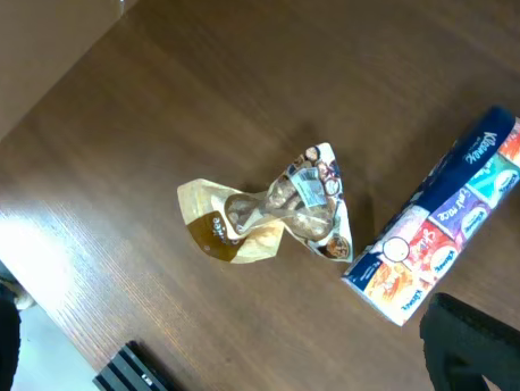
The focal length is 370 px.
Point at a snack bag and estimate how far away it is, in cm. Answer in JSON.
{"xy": [238, 221], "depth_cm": 44.3}
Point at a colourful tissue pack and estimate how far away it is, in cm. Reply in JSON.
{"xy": [394, 273], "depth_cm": 39.7}
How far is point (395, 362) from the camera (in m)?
0.430
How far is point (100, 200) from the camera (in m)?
0.522
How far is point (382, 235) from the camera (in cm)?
41.7
